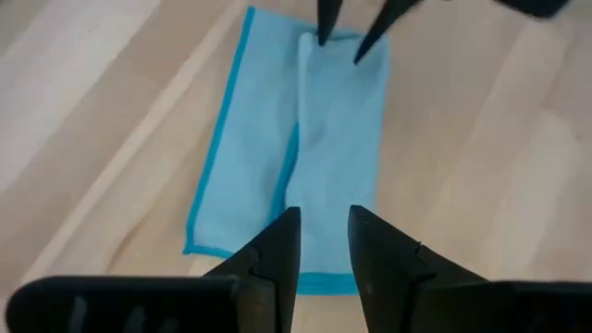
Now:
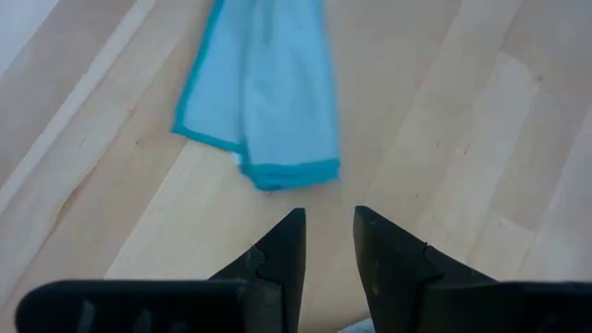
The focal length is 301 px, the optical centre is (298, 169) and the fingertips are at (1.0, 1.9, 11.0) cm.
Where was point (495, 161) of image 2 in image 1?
[539, 218]
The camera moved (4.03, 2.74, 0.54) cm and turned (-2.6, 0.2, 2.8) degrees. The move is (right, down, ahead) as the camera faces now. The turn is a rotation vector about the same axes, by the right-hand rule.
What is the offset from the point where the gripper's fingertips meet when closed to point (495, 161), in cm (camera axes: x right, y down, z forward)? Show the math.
Same point in image 1: (539, 218)
Lens distortion: small
With the camera's turn undone = (539, 218) rotated by (2.6, -0.2, -2.8) degrees = (538, 192)
Shift in x = 538 - 495 = 43 px
Pixels from centre = 538 - 298 = 240 px
Depth = (focal length * move right - pixels from centre * move ahead) / shift = (301 * 4.03 - 240 * 0.54) / 43 = (1213.03 - 129.6) / 43 = 1083.43 / 43 = 25.2 cm
Right of the camera ~ 16.7 cm
Down from the camera ~ -0.7 cm
Offset = (right, down, depth) - fingertips = (16.7, -0.7, 25.2) - (1.0, 1.9, 11.0) = (15.7, -2.6, 14.2) cm
Is that point where the fingertips would close? no
